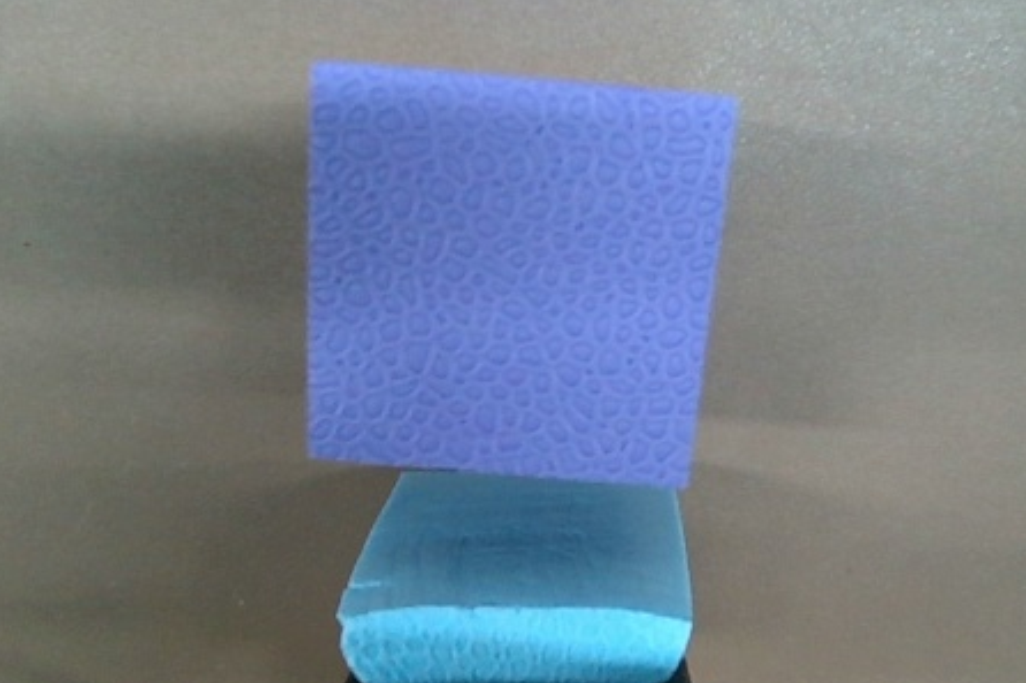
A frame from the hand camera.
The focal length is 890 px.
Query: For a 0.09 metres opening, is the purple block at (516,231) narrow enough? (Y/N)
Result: Y
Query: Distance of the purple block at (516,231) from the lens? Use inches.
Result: I'd estimate 4.9 inches.
